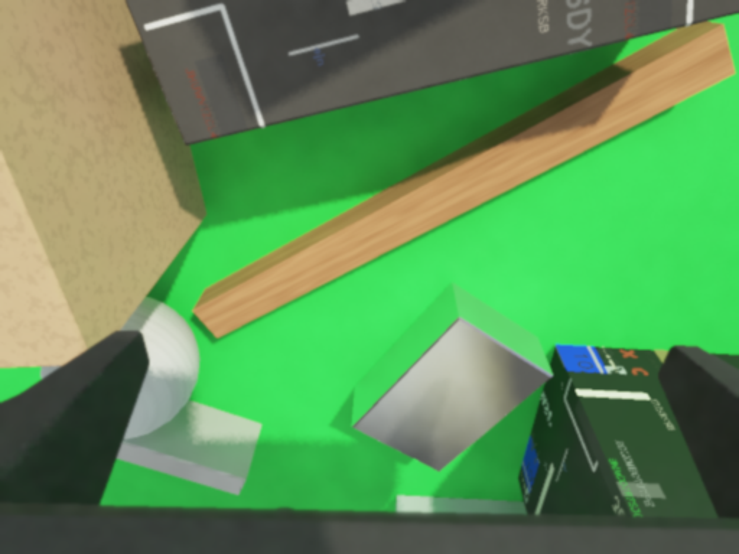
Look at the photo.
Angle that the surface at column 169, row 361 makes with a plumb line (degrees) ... 20°
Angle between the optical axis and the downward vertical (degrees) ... 31°
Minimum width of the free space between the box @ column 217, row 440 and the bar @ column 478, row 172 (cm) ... 5.7 centimeters
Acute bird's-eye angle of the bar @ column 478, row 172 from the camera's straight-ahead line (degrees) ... 56°
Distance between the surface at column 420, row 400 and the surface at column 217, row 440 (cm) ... 9.9 centimeters
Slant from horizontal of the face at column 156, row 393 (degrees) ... 50°
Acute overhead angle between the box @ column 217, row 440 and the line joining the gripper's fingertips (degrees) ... 22°
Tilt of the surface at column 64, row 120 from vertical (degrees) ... 0°
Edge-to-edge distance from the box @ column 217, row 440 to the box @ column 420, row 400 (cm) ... 5.4 centimeters
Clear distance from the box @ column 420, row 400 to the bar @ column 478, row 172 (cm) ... 3.3 centimeters
